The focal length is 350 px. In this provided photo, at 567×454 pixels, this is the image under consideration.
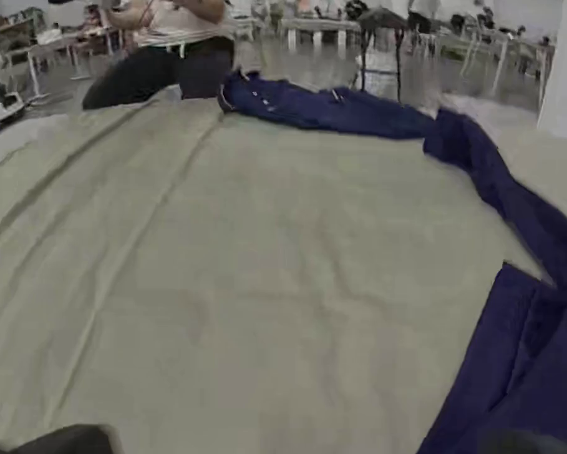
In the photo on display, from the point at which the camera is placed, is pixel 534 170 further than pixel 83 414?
Yes

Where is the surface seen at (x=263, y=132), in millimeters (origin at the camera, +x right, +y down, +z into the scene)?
(-42, -196, 723)

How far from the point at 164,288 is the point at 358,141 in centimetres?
49.3

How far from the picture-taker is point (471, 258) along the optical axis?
0.397 metres

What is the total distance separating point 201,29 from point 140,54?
24.0 centimetres

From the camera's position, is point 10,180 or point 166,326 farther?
point 10,180

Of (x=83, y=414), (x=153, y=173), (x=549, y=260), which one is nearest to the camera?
(x=83, y=414)

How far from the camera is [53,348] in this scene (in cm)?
28.8

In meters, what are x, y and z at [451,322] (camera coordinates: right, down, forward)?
(0.167, 0.092, 0.316)

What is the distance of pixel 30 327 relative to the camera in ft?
1.006

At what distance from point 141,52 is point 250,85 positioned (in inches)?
24.43

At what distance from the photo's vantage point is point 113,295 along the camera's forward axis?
0.347 m

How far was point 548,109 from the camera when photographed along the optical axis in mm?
1216

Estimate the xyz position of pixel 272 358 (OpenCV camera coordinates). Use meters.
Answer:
(-0.010, 0.111, 0.287)

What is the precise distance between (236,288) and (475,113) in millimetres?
3107

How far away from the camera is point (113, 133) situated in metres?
0.768

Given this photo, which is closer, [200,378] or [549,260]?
[200,378]

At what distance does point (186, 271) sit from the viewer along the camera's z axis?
376mm

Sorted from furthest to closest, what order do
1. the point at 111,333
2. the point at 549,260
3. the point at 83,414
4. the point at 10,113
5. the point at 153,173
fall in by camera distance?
the point at 10,113
the point at 153,173
the point at 549,260
the point at 111,333
the point at 83,414

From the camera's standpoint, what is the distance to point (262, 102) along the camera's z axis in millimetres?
799

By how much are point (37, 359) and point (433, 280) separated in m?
0.423

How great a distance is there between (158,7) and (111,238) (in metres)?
1.052

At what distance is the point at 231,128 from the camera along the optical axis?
749 mm
